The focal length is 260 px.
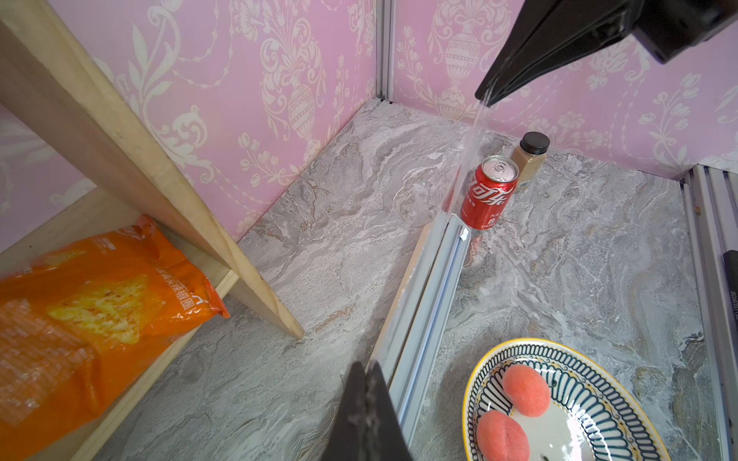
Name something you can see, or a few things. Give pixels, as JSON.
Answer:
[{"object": "plastic wrap", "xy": [473, 131]}]

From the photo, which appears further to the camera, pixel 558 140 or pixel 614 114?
pixel 558 140

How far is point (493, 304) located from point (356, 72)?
57.7cm

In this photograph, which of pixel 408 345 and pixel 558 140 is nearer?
pixel 408 345

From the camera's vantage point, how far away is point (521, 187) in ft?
1.651

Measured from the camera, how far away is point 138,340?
0.147 meters

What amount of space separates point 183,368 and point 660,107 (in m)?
0.951

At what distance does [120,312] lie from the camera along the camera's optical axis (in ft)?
0.475

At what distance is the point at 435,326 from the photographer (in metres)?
0.342

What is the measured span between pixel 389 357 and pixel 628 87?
0.674m

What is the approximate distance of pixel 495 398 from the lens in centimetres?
32.4

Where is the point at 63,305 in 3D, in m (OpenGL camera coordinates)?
(-0.159, -0.039, -0.135)

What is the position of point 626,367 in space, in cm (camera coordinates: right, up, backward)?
(34.7, -17.6, -34.4)

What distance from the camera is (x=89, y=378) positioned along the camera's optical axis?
14.2 centimetres

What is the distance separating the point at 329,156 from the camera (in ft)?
2.001

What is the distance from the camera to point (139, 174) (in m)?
0.134

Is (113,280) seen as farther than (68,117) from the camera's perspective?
Yes

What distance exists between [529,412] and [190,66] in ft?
1.841
